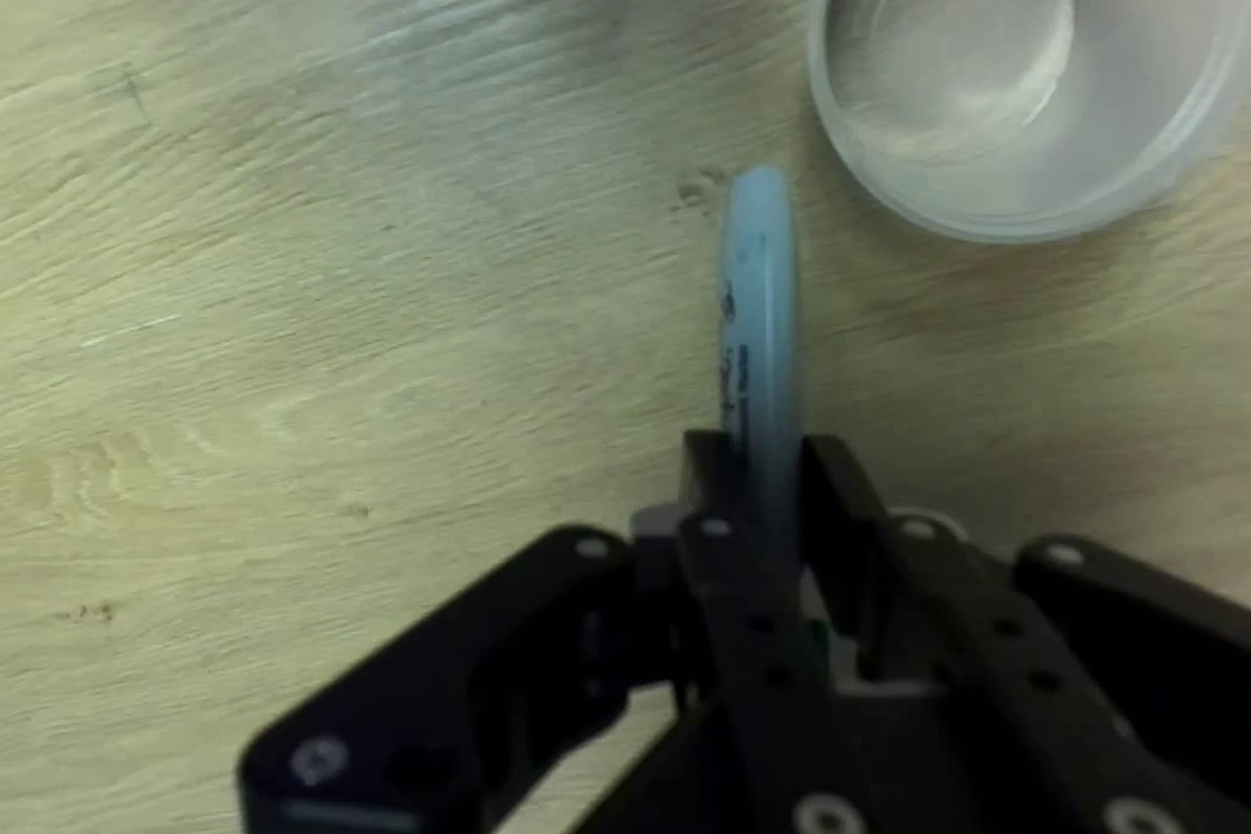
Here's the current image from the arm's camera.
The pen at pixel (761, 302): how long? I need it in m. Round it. About 0.07 m
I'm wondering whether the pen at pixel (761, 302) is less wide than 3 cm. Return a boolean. True
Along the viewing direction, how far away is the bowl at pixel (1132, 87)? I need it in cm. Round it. About 26 cm
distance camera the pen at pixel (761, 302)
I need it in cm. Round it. About 16 cm
